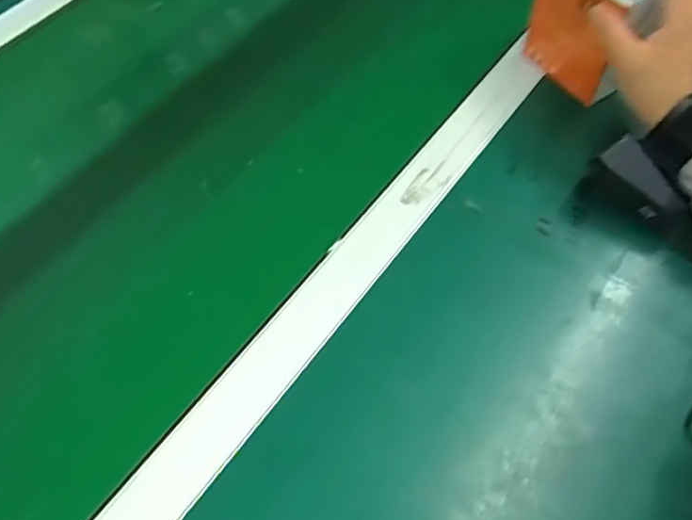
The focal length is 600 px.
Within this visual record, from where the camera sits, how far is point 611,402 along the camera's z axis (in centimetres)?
38.1

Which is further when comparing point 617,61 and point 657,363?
point 617,61

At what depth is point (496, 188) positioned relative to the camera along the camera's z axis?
1.530 feet

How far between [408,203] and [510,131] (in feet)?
0.354

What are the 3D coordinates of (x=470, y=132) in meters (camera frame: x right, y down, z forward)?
(0.102, -0.105, 0.484)

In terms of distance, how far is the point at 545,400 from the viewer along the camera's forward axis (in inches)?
14.94

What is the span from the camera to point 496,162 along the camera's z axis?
47.5cm

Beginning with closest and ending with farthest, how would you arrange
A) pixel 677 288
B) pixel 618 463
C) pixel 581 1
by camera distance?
pixel 618 463, pixel 677 288, pixel 581 1

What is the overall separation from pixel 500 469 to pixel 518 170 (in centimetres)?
23.1

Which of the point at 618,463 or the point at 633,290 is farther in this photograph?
the point at 633,290

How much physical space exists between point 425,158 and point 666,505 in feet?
0.967

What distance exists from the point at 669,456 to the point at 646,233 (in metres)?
0.156

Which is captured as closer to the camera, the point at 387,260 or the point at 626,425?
the point at 626,425

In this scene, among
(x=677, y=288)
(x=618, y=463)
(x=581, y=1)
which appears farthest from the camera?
(x=581, y=1)

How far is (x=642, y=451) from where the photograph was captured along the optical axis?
0.364 meters

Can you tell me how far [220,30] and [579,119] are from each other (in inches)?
14.22

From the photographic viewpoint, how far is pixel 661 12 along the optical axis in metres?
0.413

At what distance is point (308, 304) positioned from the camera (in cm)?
48.1

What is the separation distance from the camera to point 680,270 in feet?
1.370

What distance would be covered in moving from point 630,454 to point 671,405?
0.152ft

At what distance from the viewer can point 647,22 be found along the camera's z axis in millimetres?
423

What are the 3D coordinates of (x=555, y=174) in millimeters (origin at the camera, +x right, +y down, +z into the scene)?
(166, -67, 461)

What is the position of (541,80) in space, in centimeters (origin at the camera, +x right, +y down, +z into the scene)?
(17.1, -15.7, 50.9)
